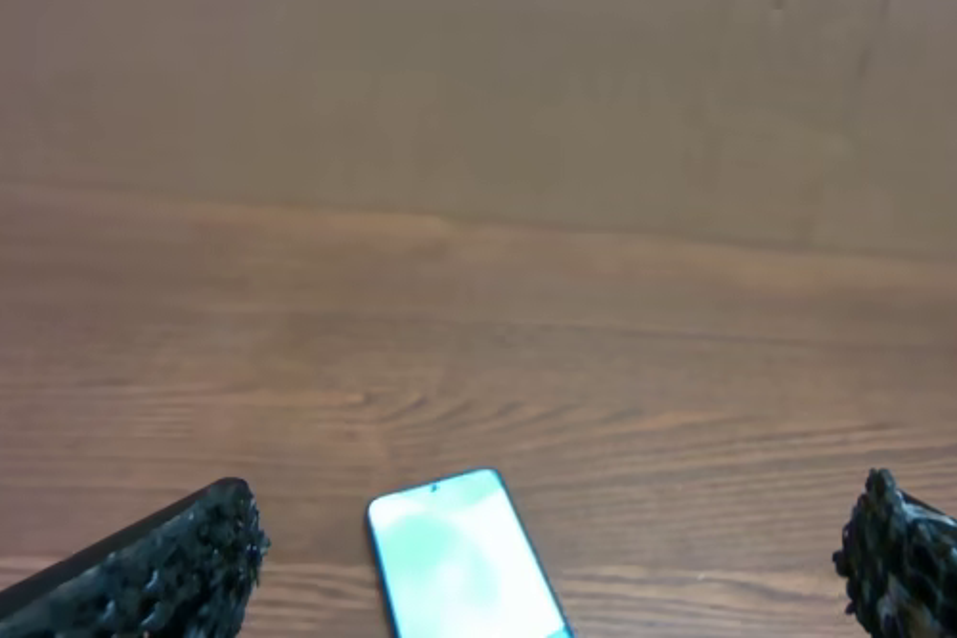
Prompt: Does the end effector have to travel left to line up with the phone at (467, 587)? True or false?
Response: True

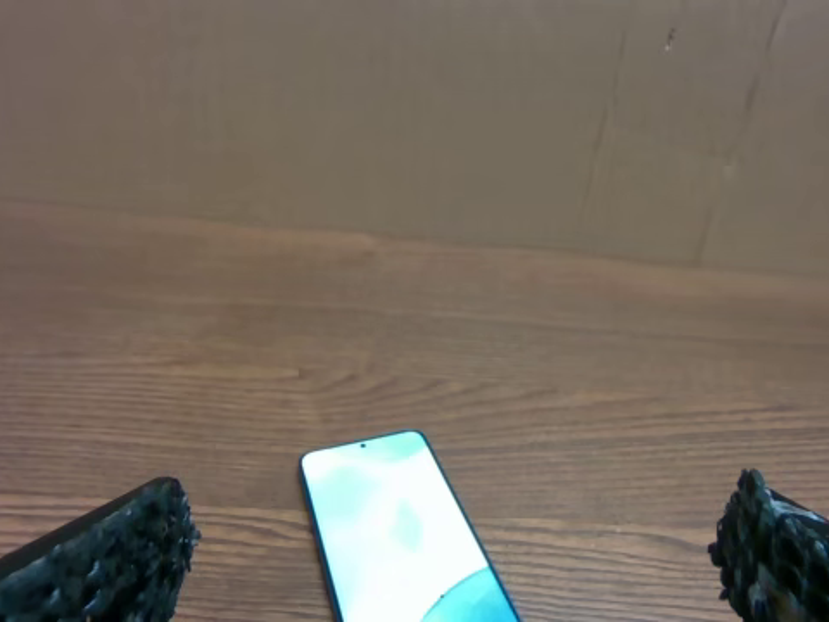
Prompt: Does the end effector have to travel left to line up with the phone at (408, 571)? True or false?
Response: True

